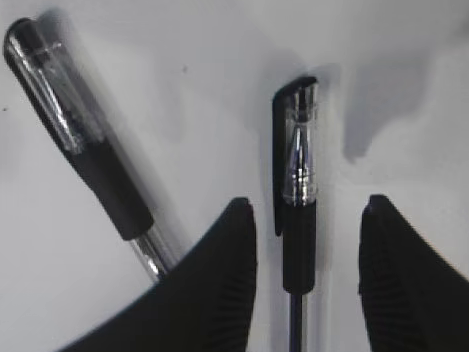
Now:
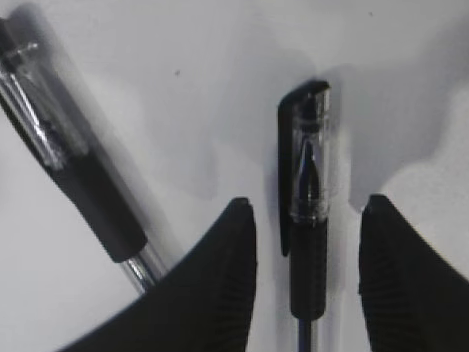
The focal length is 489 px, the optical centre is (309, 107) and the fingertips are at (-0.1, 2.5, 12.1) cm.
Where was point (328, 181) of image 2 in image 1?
[317, 164]
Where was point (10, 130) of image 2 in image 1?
[33, 114]
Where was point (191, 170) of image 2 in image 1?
[194, 155]
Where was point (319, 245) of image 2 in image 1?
[309, 224]
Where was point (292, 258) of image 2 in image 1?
[284, 237]
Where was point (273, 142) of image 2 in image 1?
[268, 131]
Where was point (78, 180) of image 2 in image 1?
[93, 164]
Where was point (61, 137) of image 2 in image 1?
[80, 125]
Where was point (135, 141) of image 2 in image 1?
[145, 128]
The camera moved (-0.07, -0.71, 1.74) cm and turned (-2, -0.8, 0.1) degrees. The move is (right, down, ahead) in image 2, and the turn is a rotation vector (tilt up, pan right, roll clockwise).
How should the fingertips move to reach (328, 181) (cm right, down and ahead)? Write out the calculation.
Match in image 1: (317, 164)
Lens distortion: small
With the camera's turn undone = (317, 164) rotated by (2, 0.8, -0.1) degrees = (324, 147)
Disparity in y = 147 − 181 = -34 px
Pixels from centre = 147 − 107 = 40 px
Depth = (focal length × move down − pixels from centre × move ahead) / disparity = (489 × (-0.71) − 40 × 1.74) / (-34) = (-347.19 − 69.6) / (-34) = -416.79 / (-34) = 12.3 cm
Right of the camera = (x − centre x) × depth / focal length = (328 − 309) × 12.3 / 489 = 0.5 cm
Down from the camera = (y − centre y) × depth / focal length = (181 − 107) × 12.3 / 489 = 1.9 cm
From the fingertips = (right, down, depth) − fingertips = (0.5, 1.9, 12.3) − (-0.1, 2.5, 12.1) = (0.6, -0.6, 0.2) cm
Between the fingers? yes
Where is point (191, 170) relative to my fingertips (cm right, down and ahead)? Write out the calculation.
Match in image 1: (194, 155)
Lens distortion: small
With the camera's turn undone = (194, 155) rotated by (2, 0.8, -0.1) degrees = (202, 138)
Disparity in y = 138 − 170 = -32 px
Pixels from centre = 138 − 107 = 31 px
Depth = (focal length × move down − pixels from centre × move ahead) / disparity = (489 × (-0.71) − 31 × 1.74) / (-32) = (-347.19 − 53.94) / (-32) = -401.13 / (-32) = 12.5 cm
Right of the camera = (x − centre x) × depth / focal length = (191 − 309) × 12.5 / 489 = -3.0 cm
Down from the camera = (y − centre y) × depth / focal length = (170 − 107) × 12.5 / 489 = 1.6 cm
From the fingertips = (right, down, depth) − fingertips = (-3.0, 1.6, 12.5) − (-0.1, 2.5, 12.1) = (-2.9, -0.9, 0.4) cm
Between the fingers? maybe
